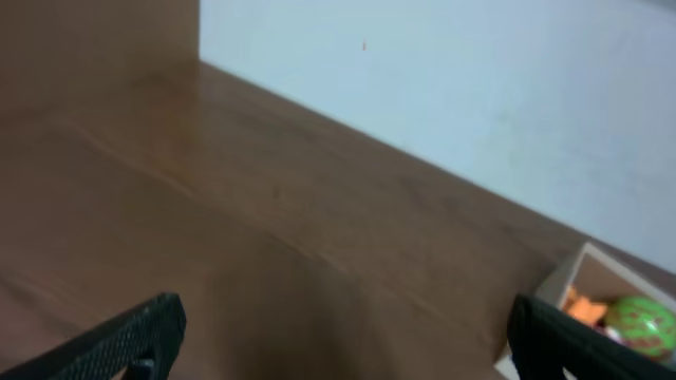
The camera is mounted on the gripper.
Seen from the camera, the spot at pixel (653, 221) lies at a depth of 60.0 centimetres.
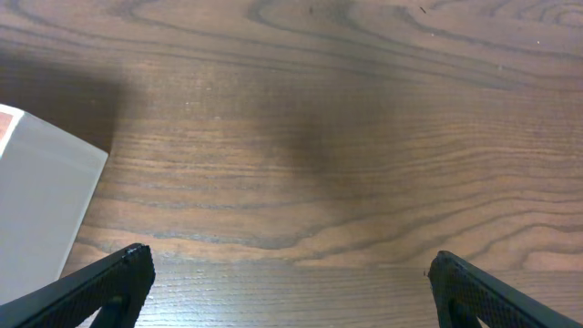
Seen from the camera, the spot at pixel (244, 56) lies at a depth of 30.3 centimetres.
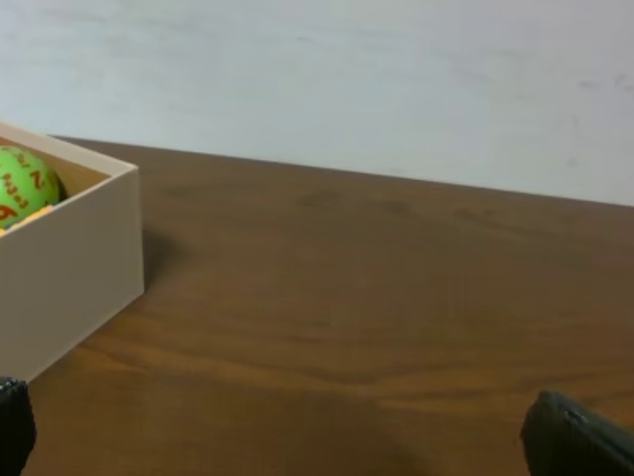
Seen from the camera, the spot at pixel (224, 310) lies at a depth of 37.5 centimetres.
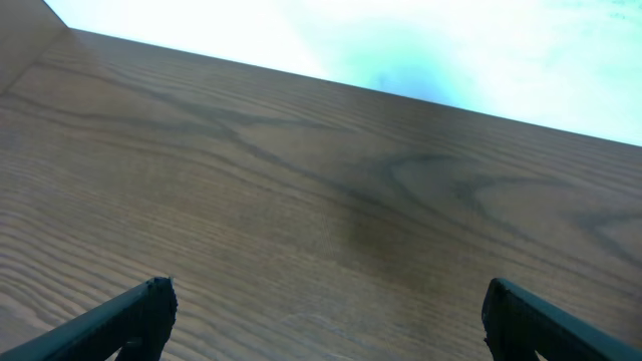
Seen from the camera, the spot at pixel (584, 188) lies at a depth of 31.8 centimetres.
